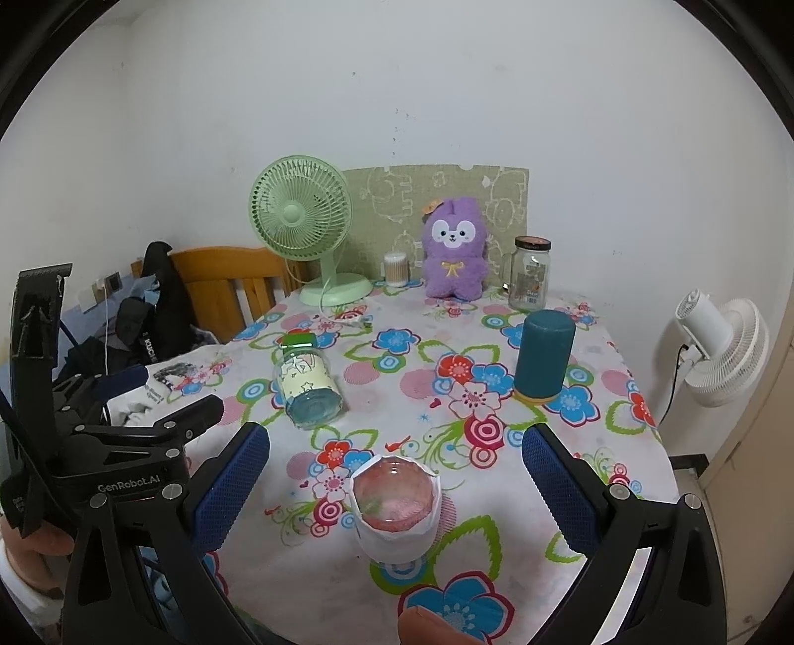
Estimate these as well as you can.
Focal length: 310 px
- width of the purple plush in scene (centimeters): 12.7
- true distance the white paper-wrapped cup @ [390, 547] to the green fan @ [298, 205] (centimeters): 53.9
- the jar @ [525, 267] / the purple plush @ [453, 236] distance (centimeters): 16.1
